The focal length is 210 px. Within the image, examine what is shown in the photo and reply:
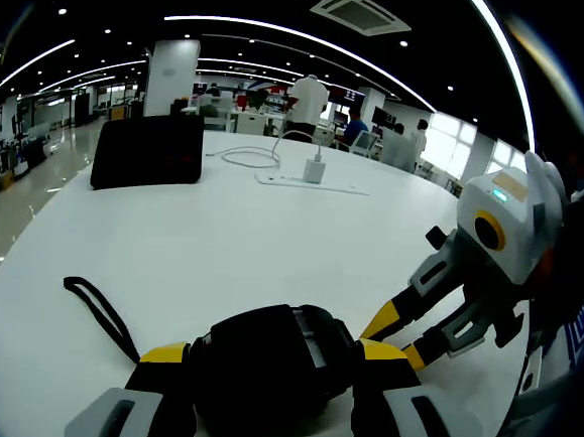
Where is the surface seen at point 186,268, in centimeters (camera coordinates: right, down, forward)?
(-10.6, 4.8, 19.2)

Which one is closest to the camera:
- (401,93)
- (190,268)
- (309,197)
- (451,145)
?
(190,268)

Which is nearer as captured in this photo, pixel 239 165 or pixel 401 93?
pixel 239 165

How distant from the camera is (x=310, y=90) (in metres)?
2.52

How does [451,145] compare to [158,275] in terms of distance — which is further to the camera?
[451,145]

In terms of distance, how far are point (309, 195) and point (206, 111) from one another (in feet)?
9.11

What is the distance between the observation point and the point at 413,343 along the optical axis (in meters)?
0.12

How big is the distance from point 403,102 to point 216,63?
5700 mm

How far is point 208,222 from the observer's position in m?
0.27

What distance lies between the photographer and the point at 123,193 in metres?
0.28

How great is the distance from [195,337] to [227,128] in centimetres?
285.7

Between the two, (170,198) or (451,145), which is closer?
(170,198)

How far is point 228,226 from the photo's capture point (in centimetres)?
27.1

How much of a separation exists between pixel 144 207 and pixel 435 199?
1.03 metres

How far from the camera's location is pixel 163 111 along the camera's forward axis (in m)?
3.86

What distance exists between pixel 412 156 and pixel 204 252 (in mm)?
2022

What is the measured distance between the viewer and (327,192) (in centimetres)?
46.6

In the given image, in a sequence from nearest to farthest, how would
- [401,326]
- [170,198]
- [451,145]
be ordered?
1. [401,326]
2. [170,198]
3. [451,145]

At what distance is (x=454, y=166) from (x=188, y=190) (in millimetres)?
5994

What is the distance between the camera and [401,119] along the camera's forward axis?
18.548ft

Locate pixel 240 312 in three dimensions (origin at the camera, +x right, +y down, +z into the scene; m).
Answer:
(-0.044, 0.080, 0.167)

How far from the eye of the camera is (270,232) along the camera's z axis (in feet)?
0.93

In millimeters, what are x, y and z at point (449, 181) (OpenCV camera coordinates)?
(3834, -1006, 4164)
